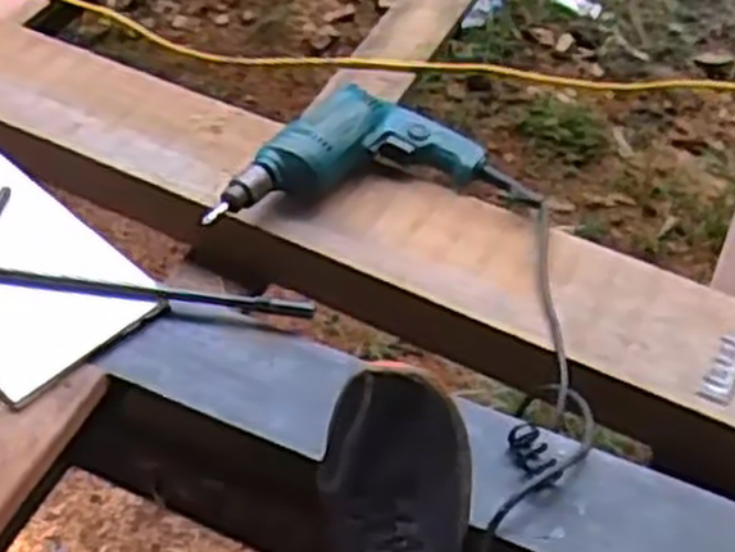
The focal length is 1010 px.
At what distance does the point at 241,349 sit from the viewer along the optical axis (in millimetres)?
837

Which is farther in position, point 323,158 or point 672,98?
point 672,98

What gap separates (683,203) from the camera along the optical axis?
2335mm

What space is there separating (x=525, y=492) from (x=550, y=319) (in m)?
0.218

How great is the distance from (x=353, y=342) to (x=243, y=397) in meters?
1.207

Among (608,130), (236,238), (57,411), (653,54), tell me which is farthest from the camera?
(653,54)

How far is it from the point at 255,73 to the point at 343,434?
2.067 meters

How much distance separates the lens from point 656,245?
2.280 metres

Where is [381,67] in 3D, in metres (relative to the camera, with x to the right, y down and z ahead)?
(0.018, -0.271, 1.312)

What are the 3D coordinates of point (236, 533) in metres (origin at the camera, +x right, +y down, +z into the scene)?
(-0.123, 0.242, 0.947)

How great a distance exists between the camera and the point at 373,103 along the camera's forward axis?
1038 millimetres

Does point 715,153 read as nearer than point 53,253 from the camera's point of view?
No

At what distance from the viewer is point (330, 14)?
288.8 cm

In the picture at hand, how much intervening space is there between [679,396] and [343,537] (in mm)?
323

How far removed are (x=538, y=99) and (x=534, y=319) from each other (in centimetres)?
173.7

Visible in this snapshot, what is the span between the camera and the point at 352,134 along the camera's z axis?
101.0cm

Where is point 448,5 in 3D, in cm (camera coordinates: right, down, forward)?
(11.5, -38.5, 144.0)

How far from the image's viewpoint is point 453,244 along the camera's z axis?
978 millimetres

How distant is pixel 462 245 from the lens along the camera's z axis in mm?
977

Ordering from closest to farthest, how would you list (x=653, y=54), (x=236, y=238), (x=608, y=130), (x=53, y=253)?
1. (x=53, y=253)
2. (x=236, y=238)
3. (x=608, y=130)
4. (x=653, y=54)

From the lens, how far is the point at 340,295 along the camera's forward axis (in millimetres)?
974

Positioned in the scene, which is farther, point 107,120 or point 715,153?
point 715,153

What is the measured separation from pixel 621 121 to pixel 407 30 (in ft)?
4.062
